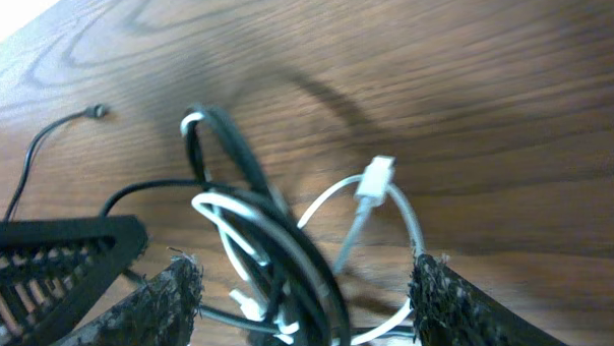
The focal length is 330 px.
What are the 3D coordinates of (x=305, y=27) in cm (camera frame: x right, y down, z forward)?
(-0.1, -9.3, 21.0)

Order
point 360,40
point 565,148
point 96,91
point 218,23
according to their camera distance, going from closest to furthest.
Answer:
1. point 565,148
2. point 360,40
3. point 218,23
4. point 96,91

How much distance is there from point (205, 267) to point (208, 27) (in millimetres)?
181

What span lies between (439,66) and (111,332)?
16.9 centimetres

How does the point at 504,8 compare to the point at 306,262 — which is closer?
the point at 306,262

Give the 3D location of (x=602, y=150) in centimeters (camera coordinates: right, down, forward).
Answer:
(11.5, -0.9, 13.0)

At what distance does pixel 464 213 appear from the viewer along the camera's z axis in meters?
0.148

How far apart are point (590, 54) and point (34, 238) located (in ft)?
0.761

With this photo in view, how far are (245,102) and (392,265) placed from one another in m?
0.138

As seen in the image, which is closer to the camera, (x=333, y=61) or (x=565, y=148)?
(x=565, y=148)

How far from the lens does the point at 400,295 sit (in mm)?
152

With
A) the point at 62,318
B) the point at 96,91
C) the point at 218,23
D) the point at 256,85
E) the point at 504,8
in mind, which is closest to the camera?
the point at 62,318

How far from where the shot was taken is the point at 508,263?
0.447ft

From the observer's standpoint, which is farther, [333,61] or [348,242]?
[333,61]

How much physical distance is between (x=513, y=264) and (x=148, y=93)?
0.277 meters

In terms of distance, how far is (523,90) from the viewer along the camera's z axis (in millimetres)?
147

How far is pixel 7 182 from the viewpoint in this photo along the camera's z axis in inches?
14.22

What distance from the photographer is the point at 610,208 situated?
0.126m

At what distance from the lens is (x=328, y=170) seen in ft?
0.596

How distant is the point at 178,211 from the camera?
8.97 inches

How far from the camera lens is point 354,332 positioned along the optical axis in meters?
0.158

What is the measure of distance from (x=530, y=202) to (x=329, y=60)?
126 millimetres

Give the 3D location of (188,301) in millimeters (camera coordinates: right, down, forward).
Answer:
(-33, 35, 90)
